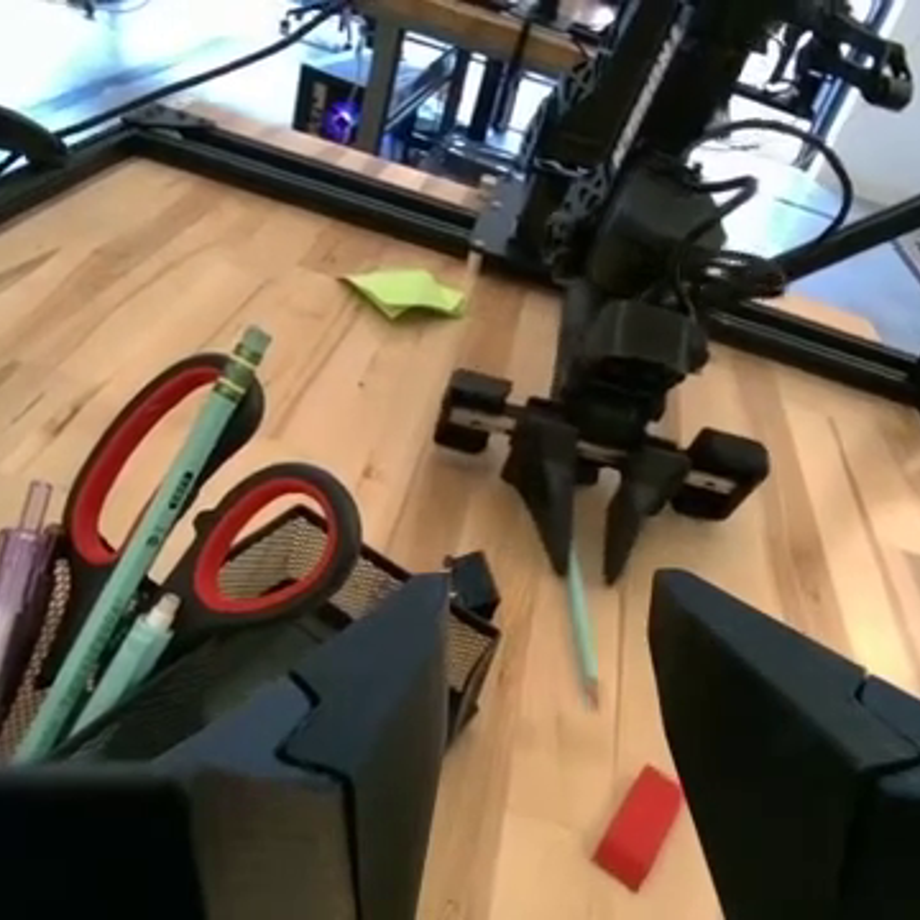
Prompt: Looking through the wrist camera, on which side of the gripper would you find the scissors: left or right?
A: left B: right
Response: A

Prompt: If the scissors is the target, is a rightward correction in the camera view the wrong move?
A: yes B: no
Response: A

